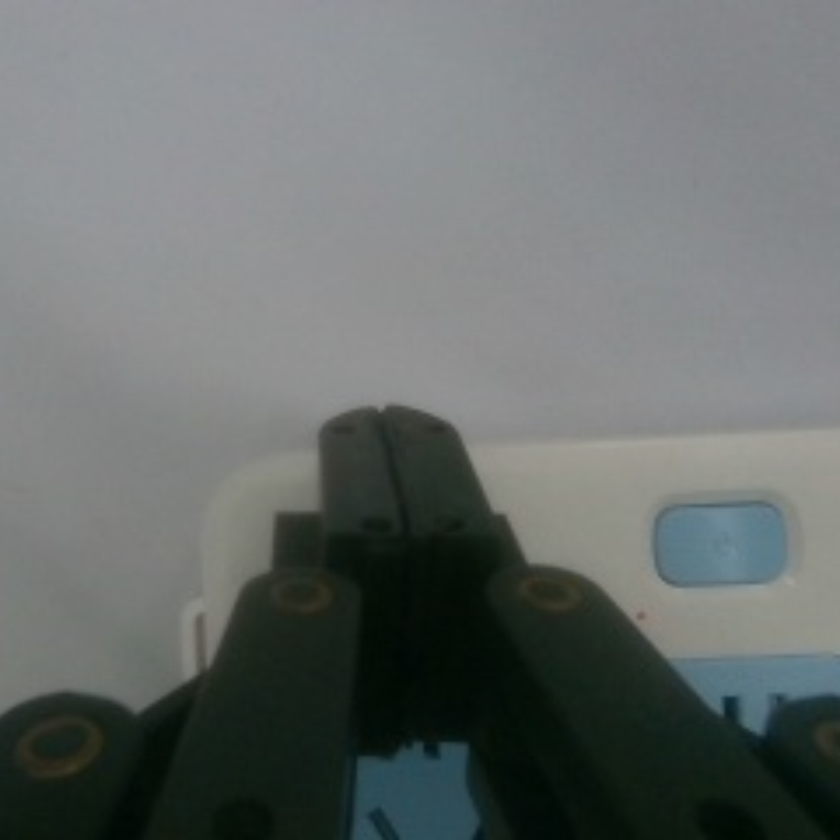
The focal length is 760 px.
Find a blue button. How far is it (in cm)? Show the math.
Pixel: (722, 540)
Edge pixels: (652, 548), (785, 540)
Span in the image = √((785 - 652)² + (548 - 540)²) = 133 px
Physical span ≈ 1.9 cm
Depth = focal length × physical span / span in the image = 760 × 1.9 / 133 = 10.9 cm
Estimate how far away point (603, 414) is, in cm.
13.9
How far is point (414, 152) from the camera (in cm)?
14.1
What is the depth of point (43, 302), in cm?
14.4
